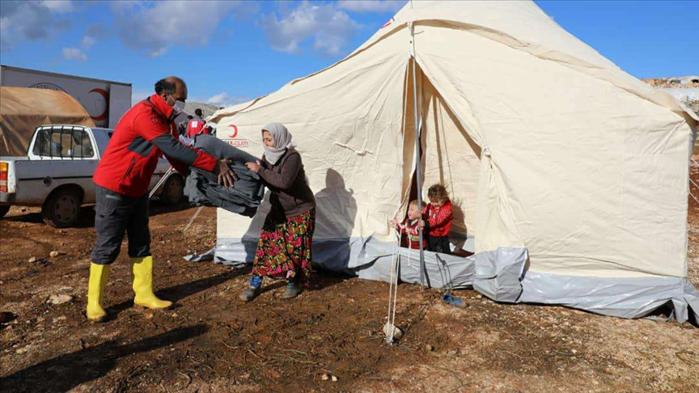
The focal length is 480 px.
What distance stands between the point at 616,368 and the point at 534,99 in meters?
2.24

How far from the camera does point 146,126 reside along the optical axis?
3713 mm

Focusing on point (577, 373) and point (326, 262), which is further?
point (326, 262)

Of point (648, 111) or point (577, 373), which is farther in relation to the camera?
point (648, 111)

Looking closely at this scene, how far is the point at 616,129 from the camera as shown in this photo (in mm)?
3975

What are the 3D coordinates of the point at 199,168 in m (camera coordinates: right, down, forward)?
(-1.21, -0.22, 3.89)

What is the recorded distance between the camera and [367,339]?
3.67 meters

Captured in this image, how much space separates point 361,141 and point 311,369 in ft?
8.13

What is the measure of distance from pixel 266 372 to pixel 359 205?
7.47 feet

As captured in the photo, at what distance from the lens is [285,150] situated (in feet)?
14.2

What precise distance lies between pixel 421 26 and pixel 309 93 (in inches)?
51.1

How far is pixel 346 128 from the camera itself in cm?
495

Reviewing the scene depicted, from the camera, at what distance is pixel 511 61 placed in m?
4.40

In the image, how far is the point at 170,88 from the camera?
12.9 ft

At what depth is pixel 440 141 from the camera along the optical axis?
5551mm

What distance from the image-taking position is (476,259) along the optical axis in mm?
4523

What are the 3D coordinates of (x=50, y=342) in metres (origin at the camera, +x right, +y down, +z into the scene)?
(-2.19, 1.07, 3.54)

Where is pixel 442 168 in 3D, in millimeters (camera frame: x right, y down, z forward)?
(1086, -327, 5672)

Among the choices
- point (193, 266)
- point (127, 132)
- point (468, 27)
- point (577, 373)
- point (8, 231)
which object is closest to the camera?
point (577, 373)

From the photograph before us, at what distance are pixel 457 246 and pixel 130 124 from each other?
152 inches

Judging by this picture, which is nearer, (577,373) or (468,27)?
(577,373)

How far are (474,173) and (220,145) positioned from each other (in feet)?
9.50

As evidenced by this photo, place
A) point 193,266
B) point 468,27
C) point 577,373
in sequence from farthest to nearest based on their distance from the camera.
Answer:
point 193,266 > point 468,27 > point 577,373
